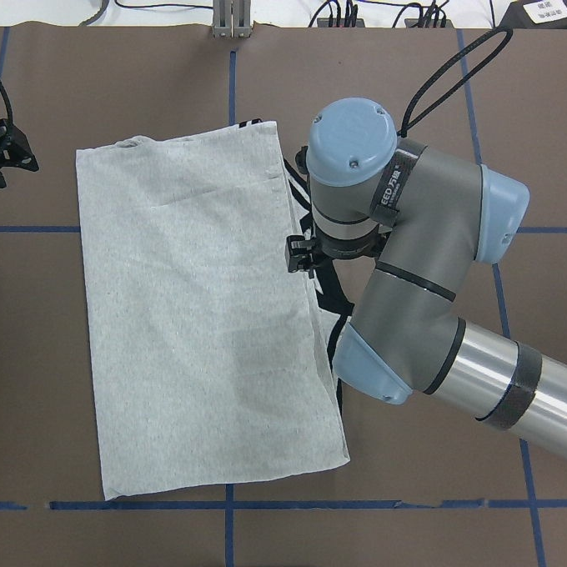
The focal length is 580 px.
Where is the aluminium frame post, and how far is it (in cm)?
(230, 18), 99.3 cm
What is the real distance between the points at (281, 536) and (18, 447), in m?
0.367
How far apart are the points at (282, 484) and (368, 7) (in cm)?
97.2
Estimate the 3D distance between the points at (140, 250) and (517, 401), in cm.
57.7
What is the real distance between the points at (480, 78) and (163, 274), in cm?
64.6
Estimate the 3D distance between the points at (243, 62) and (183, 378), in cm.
56.7
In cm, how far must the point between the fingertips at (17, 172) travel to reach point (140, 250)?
21.1
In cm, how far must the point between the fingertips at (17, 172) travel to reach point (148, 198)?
21.6
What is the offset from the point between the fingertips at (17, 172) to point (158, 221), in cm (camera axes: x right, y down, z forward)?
15.7, 4.3, 14.8
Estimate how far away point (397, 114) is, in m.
0.977
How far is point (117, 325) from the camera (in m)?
0.832
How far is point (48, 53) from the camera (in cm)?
101.5
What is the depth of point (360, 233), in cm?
61.8
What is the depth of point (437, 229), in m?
0.490
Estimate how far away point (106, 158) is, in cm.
92.7
